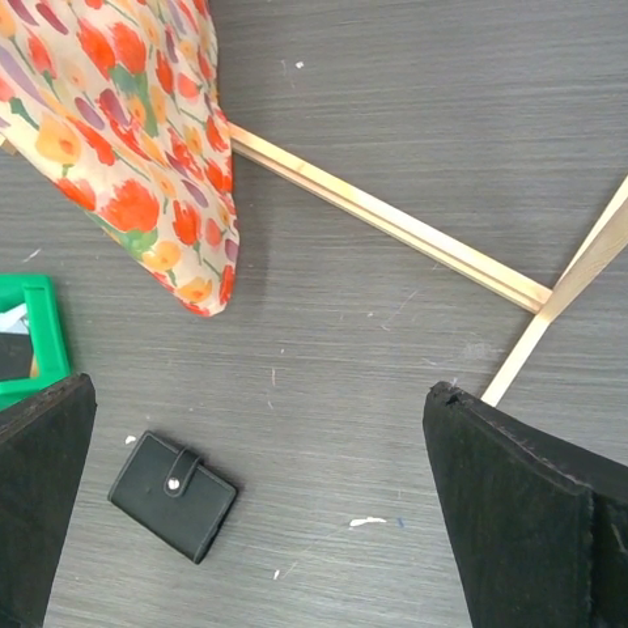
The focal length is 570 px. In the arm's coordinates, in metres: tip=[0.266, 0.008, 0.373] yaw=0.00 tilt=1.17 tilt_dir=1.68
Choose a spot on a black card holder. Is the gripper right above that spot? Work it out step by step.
Black card holder: pixel (169, 491)
Spot straight below the gripper: (366, 455)
Error right in the picture ≈ -0.173 m
Error up in the picture ≈ -0.030 m
Picture right, in the arm's axes = (cos(yaw), sin(yaw)) = (cos(0.00), sin(0.00)) = (1.000, 0.000)
Picture up, in the arm's axes = (-sin(yaw), cos(yaw)) = (0.000, 1.000)
Move = error right · picture right + error up · picture up = -0.173 · (1.000, 0.000) + (-0.030) · (0.000, 1.000) = (-0.173, -0.030) m
Goal = tip + move = (0.266, 0.008) + (-0.173, -0.030) = (0.093, -0.022) m
Length of the move = √((-0.173)² + (-0.030)²) = 0.176 m
Lined up (within 0.02 m)? 0.176 ≥ 0.02, so no
